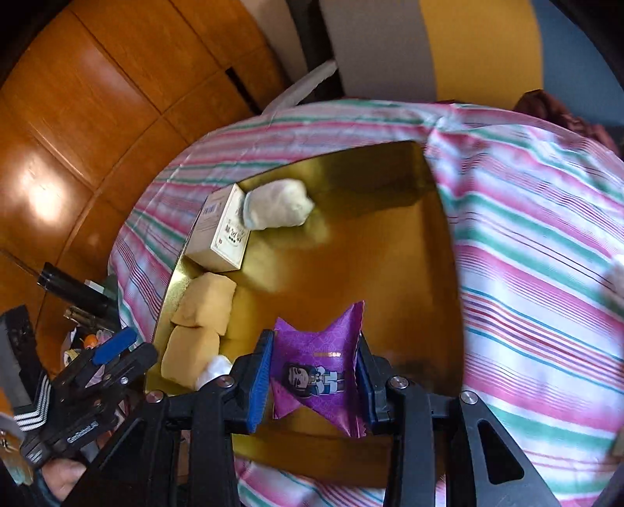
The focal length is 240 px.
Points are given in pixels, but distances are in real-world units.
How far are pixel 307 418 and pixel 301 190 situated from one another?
222 mm

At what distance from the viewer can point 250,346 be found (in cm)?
22.4

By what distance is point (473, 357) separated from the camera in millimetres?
140

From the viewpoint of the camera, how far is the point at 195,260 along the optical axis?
26.3cm

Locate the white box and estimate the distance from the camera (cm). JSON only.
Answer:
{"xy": [222, 233], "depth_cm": 25.1}

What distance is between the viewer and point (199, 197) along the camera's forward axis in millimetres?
428

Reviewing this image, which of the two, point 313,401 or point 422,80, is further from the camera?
point 422,80

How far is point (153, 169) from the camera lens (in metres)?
0.74

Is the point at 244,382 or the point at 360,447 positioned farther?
the point at 360,447

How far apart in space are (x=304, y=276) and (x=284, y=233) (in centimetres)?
6.6

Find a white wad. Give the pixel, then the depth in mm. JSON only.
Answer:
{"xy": [212, 370], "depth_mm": 194}

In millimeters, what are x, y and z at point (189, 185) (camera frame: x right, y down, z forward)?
(-284, -203, 487)

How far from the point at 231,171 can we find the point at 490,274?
1.469 ft

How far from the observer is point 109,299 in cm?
46.5

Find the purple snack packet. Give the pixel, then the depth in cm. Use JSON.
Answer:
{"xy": [316, 367], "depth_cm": 10.1}

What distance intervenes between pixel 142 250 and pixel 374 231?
486 millimetres

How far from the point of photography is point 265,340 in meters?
0.11

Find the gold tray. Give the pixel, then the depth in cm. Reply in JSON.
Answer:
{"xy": [429, 187], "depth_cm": 21.2}

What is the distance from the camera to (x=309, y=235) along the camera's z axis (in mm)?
257

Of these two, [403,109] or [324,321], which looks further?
[403,109]

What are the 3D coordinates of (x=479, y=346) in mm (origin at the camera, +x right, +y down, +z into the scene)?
(127, 56, 141)
